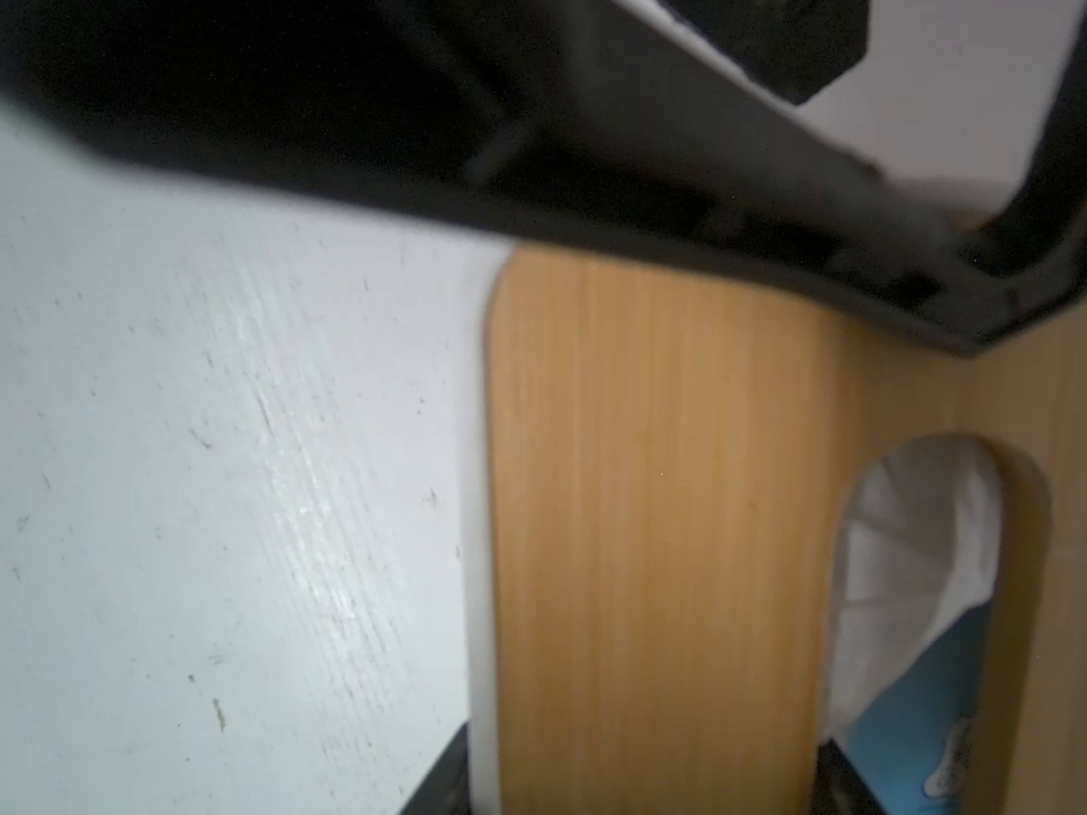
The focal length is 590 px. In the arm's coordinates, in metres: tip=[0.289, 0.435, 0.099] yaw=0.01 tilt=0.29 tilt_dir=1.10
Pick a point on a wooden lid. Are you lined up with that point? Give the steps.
Wooden lid: at (652, 536)
Where the gripper would land: (635, 756)
Offset right in the picture ≈ 0.000 m
Offset up in the picture ≈ 0.041 m
Picture right, in the arm's axes = (cos(yaw), sin(yaw)) = (cos(0.01), sin(0.01)) = (1.000, 0.010)
Picture up, in the arm's axes = (-sin(yaw), cos(yaw)) = (-0.010, 1.000)
Move = offset right × picture right + offset up × picture up = 0.000 × (1.000, 0.010) + 0.041 × (-0.010, 1.000) = (0.000, 0.041) m
Goal = tip + move = (0.289, 0.435) + (0.000, 0.041) = (0.289, 0.476) m
Length of the move = √(0.000² + 0.041²) = 0.041 m
Lined up (within 0.02 m)? 0.041 ≥ 0.02, so no
